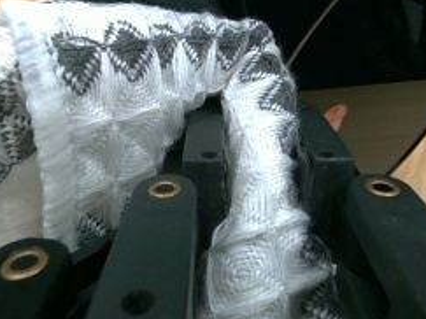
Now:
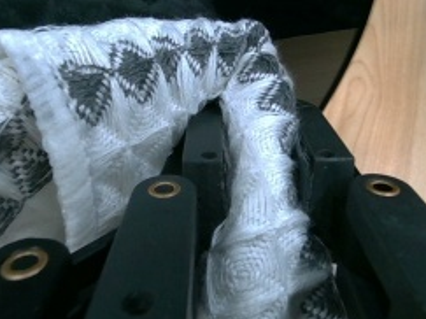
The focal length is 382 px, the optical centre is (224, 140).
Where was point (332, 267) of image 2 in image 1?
on the gripper
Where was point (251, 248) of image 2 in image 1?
moved
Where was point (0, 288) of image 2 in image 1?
on the gripper
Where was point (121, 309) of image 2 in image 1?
on the gripper
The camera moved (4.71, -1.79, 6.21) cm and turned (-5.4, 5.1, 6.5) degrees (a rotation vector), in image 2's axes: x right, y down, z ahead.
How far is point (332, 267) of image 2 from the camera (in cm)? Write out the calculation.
In image 1: it moves with the camera, so can't triangulate
Depth ≈ 8.3 cm
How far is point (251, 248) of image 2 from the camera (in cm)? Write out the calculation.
In image 1: it moved, so can't triangulate
Depth ≈ 7.8 cm
